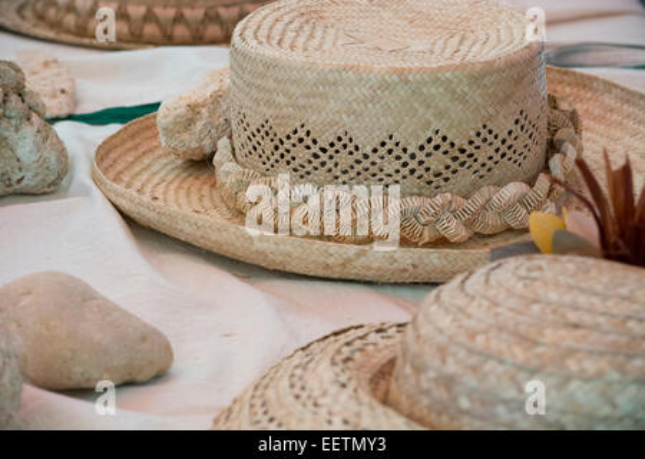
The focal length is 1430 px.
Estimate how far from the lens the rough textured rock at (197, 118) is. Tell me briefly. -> About 0.902m.
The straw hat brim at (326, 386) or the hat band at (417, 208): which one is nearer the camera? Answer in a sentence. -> Pretty sure it's the straw hat brim.
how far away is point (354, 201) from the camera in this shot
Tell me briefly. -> Close to 0.798m.
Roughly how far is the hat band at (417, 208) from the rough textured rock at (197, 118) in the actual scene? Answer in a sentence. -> I'd say 0.181m.
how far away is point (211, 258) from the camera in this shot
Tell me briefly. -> 0.856m or so.
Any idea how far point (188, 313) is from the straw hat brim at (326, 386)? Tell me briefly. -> roughly 0.187m
